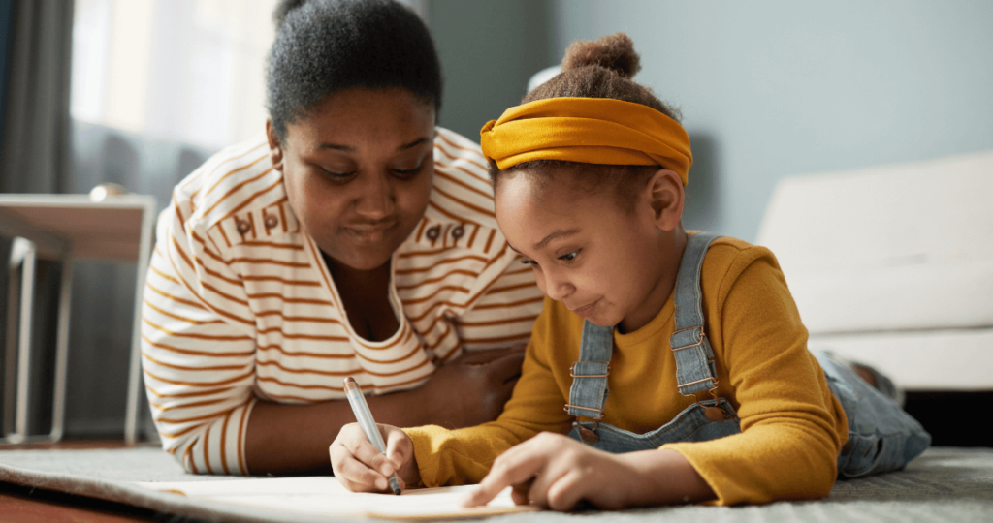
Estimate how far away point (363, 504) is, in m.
0.566
